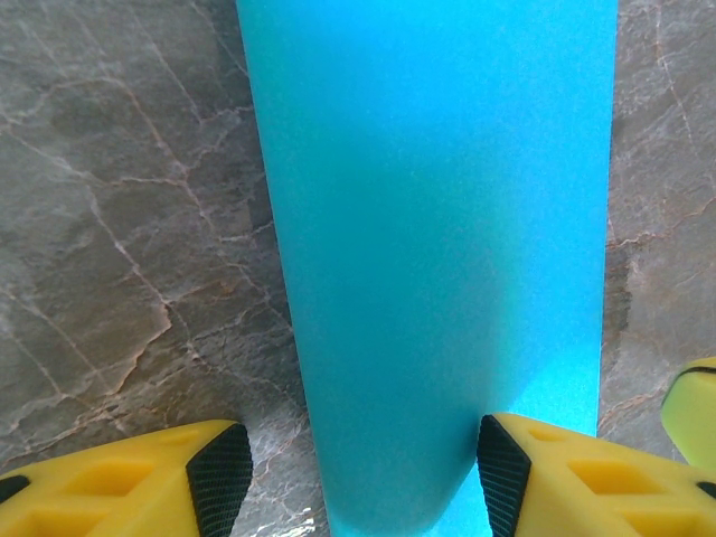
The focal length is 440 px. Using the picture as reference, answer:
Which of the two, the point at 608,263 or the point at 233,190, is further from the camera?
the point at 608,263

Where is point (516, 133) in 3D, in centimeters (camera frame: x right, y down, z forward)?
(3.4, -2.8, 9.1)

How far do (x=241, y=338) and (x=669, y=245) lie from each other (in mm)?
119

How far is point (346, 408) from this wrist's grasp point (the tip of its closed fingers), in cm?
0.5

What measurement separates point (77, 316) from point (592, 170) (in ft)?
0.37

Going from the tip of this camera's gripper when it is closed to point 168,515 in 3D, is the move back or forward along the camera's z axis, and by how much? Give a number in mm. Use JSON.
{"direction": "back", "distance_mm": 31}

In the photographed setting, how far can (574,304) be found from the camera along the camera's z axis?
0.11 m

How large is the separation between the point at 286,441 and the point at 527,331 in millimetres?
62

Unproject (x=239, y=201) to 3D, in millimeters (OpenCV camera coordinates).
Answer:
(-20, -12, 78)

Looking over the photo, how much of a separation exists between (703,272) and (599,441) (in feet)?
0.29

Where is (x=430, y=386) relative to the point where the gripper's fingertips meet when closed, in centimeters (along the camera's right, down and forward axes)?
(1.6, -0.8, 0.6)

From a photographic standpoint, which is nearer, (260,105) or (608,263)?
(260,105)

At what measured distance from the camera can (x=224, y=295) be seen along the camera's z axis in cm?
8.2

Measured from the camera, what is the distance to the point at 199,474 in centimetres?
7.3

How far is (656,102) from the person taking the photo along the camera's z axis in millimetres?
107

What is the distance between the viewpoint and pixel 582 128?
0.10 m

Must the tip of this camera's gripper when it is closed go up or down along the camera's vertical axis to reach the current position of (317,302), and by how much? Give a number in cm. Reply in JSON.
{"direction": "up", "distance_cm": 2.8}

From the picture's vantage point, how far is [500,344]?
104 mm

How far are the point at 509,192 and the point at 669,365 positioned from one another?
3.64 inches

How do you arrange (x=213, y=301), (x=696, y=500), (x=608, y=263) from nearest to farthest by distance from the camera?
(x=696, y=500)
(x=213, y=301)
(x=608, y=263)

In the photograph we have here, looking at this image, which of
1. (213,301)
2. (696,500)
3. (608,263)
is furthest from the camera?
(608,263)

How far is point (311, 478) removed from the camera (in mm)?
100

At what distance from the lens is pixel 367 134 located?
0.08m

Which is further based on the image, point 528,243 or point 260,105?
point 528,243

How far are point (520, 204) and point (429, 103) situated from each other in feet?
0.10

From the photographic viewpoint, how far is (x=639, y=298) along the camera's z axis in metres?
0.12

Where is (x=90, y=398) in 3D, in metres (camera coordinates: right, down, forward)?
(-0.047, 0.023, 0.078)
